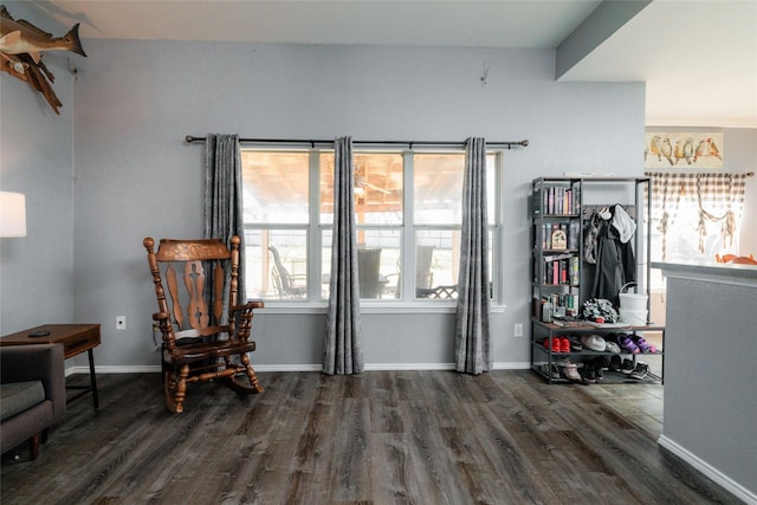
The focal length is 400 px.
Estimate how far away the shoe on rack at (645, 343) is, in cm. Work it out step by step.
Edges: (632, 335), (656, 352)
Actual size ≈ 25.7 cm
Size in pixels = √((656 - 632)² + (352 - 335)²) = 29 px
Depth = focal length · actual size / size in pixels = 400 · 25.7 / 29 = 354.5 cm
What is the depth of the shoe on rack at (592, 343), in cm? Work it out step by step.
Edges: (580, 340), (607, 345)
Actual size ≈ 22.9 cm
Size in pixels = √((607 - 580)² + (345 - 340)²) = 27 px
Depth = focal length · actual size / size in pixels = 400 · 22.9 / 27 = 339.3 cm
